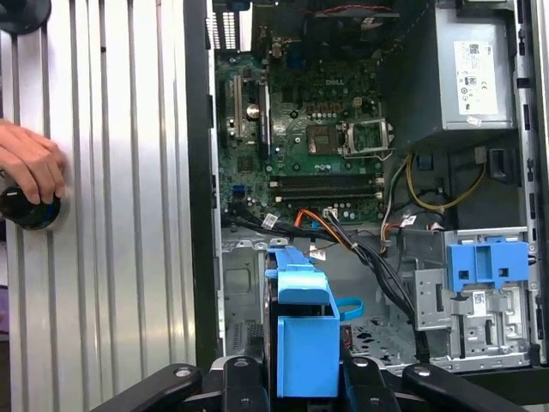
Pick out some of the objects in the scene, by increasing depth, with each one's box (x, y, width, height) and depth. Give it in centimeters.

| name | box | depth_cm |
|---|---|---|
| blue plastic bracket | [447, 236, 82, 56] | 33.6 |
| grey power supply unit | [380, 0, 136, 148] | 35.2 |
| green computer motherboard | [216, 53, 167, 170] | 48.0 |

